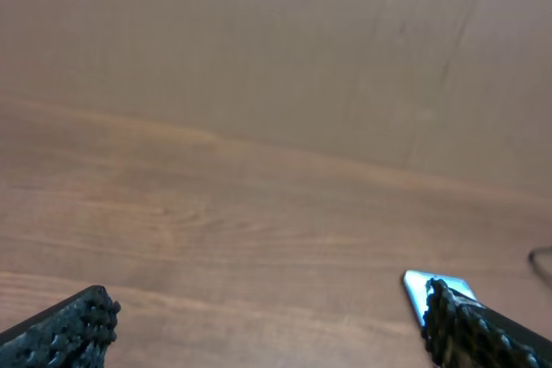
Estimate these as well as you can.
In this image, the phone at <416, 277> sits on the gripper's right.
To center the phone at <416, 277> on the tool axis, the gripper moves 160 millimetres right and 182 millimetres down.
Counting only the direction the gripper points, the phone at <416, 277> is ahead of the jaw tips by 214 millimetres.
